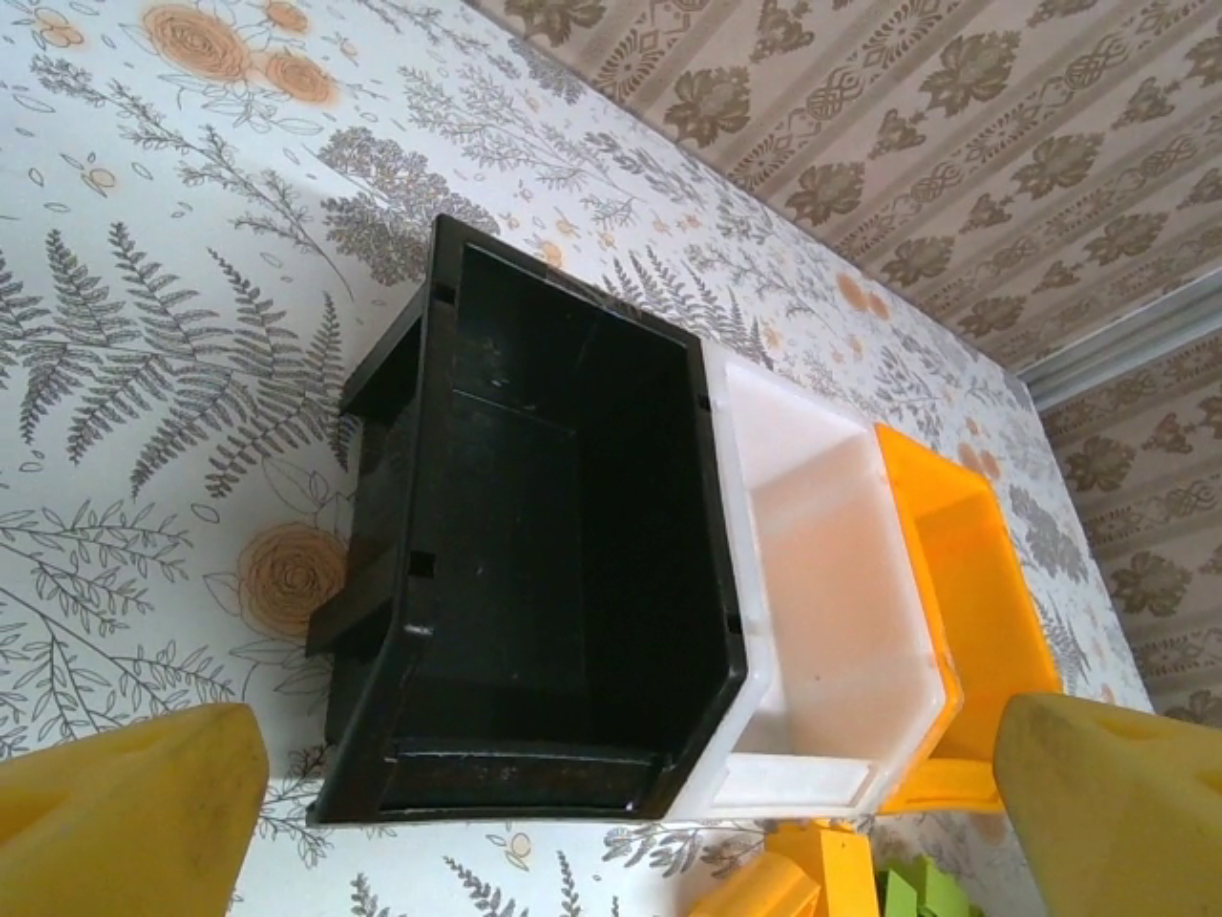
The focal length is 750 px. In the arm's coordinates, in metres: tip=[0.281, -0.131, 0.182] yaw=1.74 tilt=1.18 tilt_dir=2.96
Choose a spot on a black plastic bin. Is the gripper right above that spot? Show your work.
Black plastic bin: pixel (531, 631)
Where the gripper would land: (247, 857)
Offset right in the image: about 0.084 m
Offset up in the image: about 0.083 m
Image right, in the arm's axes = (cos(yaw), sin(yaw)) = (cos(1.74), sin(1.74)) = (-0.168, 0.986)
Image up, in the arm's axes = (-sin(yaw), cos(yaw)) = (-0.986, -0.168)
Move = offset right * image right + offset up * image up = 0.084 * (-0.168, 0.986) + 0.083 * (-0.986, -0.168) = (-0.096, 0.069) m
New position = tip + move = (0.281, -0.131) + (-0.096, 0.069) = (0.185, -0.062) m
Length of the move = sqrt((-0.096)^2 + 0.069^2) = 0.118 m
Lined up (within 0.02 m)? 0.118 >= 0.02, so no
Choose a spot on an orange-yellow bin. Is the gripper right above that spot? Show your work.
Orange-yellow bin: pixel (982, 619)
Where the gripper would land: (247, 857)
Offset right in the image: about 0.347 m
Offset up in the image: about 0.133 m
Image right, in the arm's axes = (cos(yaw), sin(yaw)) = (cos(1.74), sin(1.74)) = (-0.168, 0.986)
Image up, in the arm's axes = (-sin(yaw), cos(yaw)) = (-0.986, -0.168)
Move = offset right * image right + offset up * image up = 0.347 * (-0.168, 0.986) + 0.133 * (-0.986, -0.168) = (-0.189, 0.320) m
New position = tip + move = (0.281, -0.131) + (-0.189, 0.320) = (0.092, 0.189) m
Length of the move = sqrt((-0.189)^2 + 0.320^2) = 0.372 m
Lined up (within 0.02 m)? 0.372 >= 0.02, so no
